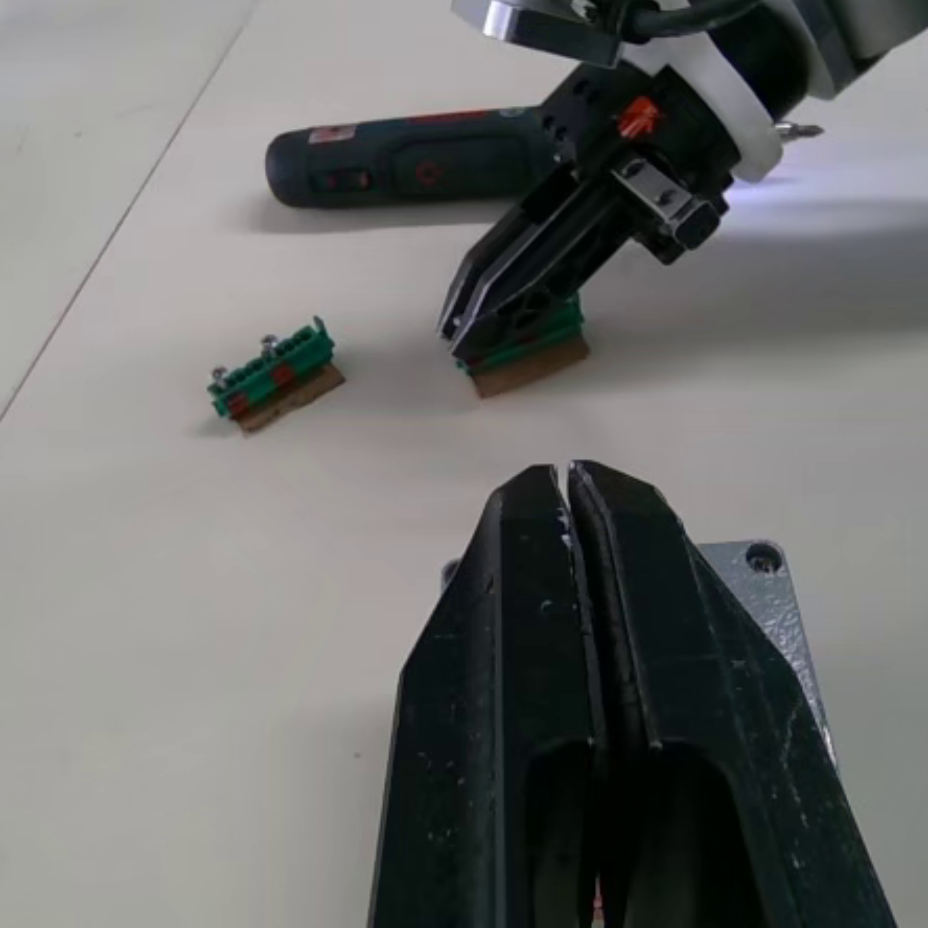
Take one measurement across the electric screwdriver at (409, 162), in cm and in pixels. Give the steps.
Real size: about 3.5 cm
Edge pixels: (406, 118), (412, 203)
Size in the image = sqrt((412 - 406)^2 + (203 - 118)^2) = 85 px
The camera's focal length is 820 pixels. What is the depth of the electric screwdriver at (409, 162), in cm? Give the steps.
Depth = focal length * real size / size in the image = 820 * 3.5 / 85 = 33.8 cm
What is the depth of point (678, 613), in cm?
6.6
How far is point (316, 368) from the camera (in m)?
0.314
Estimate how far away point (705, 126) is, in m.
0.245
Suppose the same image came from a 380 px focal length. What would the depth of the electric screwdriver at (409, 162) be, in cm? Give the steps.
Depth = focal length * real size / size in the image = 380 * 3.5 / 85 = 15.6 cm
